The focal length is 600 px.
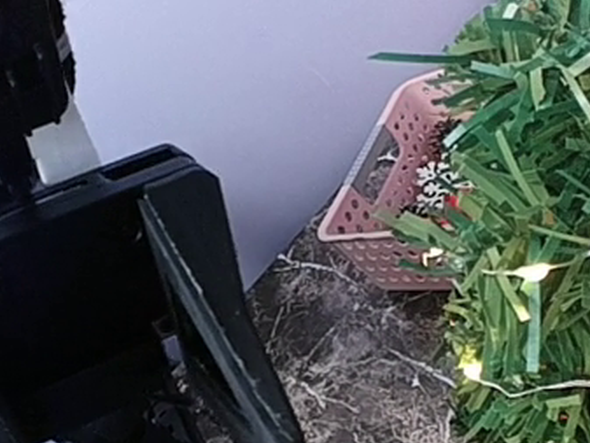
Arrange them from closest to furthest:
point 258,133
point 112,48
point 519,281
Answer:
1. point 519,281
2. point 112,48
3. point 258,133

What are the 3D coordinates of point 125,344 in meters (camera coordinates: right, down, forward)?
(-0.050, 0.036, 0.168)

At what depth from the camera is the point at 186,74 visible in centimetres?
67.2

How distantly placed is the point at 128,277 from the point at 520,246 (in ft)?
0.349

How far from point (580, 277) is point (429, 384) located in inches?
13.73

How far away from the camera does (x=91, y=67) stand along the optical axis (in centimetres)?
62.5

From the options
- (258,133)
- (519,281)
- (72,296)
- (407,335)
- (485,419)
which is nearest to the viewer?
(519,281)

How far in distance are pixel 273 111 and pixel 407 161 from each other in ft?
0.704

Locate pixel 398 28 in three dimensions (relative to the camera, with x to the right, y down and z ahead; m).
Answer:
(0.143, -0.259, 0.777)

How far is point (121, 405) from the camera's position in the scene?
0.172 metres

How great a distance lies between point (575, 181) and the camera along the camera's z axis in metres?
0.096

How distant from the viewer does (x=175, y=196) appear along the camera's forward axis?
148 mm

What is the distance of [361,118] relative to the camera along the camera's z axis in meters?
0.775

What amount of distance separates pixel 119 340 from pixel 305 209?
23.72 inches

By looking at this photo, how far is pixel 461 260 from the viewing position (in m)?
0.105

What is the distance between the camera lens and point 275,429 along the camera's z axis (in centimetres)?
11.3

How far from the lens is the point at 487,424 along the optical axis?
0.402ft

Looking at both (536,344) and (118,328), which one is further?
(118,328)

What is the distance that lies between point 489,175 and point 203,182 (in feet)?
0.248

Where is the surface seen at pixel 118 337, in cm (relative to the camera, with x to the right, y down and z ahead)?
(-5.1, 3.3, 16.6)

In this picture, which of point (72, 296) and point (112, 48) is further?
point (112, 48)

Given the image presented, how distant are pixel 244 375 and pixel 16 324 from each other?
7.2cm

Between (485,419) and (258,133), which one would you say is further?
(258,133)
